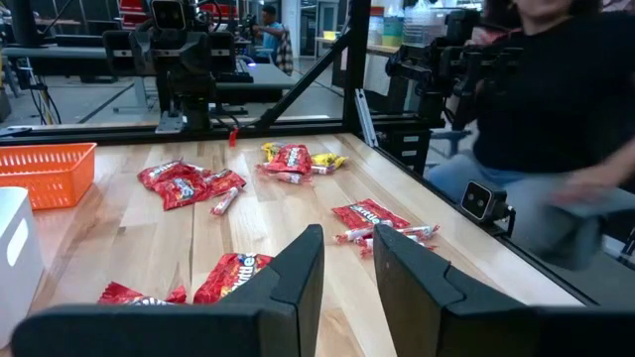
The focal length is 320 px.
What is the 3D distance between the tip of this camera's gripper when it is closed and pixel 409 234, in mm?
302

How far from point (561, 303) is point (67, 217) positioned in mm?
571

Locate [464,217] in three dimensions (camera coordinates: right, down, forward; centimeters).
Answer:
(20.3, 5.1, 45.0)

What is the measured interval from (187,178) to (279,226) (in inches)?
7.34

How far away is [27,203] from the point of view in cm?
29.4

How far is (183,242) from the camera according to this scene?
1.218ft

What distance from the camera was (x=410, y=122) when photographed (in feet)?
2.79

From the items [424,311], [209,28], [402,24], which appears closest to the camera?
[424,311]

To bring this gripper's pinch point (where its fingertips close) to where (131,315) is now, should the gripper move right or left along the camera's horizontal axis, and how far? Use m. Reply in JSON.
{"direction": "left", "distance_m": 0.031}

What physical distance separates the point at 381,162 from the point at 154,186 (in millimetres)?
401

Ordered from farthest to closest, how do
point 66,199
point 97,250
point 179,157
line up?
1. point 179,157
2. point 66,199
3. point 97,250

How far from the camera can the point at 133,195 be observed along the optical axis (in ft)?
1.53

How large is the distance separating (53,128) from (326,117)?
61.7cm

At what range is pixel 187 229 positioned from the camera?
397 millimetres

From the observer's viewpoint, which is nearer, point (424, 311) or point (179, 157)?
point (424, 311)

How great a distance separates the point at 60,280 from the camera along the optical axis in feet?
1.01

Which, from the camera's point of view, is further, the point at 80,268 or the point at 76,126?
the point at 76,126

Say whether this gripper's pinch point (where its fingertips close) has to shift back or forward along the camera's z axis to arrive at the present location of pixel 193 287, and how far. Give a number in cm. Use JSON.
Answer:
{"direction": "forward", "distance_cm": 20.0}

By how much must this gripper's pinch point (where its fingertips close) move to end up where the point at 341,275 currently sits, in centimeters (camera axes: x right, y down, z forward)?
(1.2, 7.8, 22.5)

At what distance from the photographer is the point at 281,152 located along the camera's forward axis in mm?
598

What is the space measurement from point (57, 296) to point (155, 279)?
8.2 centimetres

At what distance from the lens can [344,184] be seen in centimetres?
53.3

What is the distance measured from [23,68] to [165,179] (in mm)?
772

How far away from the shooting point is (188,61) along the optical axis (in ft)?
1.52

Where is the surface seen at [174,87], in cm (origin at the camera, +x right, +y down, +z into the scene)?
(-28.2, -18.1, 61.7)

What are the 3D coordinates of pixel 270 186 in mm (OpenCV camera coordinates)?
(-79, 9, 513)

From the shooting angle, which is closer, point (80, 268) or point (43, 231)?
point (80, 268)
